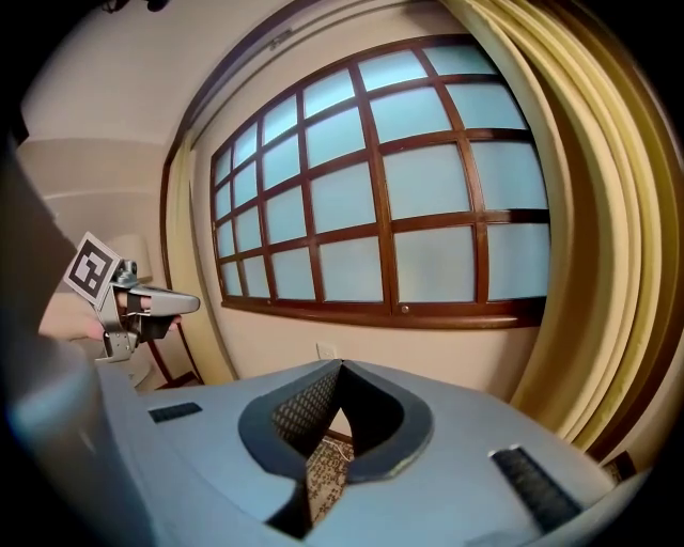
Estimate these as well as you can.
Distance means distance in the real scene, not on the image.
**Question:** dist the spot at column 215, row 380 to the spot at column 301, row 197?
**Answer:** Around 145.6 centimeters.

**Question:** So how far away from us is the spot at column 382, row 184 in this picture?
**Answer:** Somewhere near 44.6 centimeters.

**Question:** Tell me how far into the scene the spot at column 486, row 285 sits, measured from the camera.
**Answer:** 36.8 centimeters from the camera.

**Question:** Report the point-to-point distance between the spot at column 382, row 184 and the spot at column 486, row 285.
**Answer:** The distance is about 42.8 centimeters.

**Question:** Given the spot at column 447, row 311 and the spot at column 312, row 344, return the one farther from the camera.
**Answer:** the spot at column 312, row 344

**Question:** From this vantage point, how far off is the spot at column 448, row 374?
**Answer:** It's about 43.3 centimeters away.

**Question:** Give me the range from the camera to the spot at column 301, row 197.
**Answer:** Roughly 57.1 centimeters from the viewpoint.

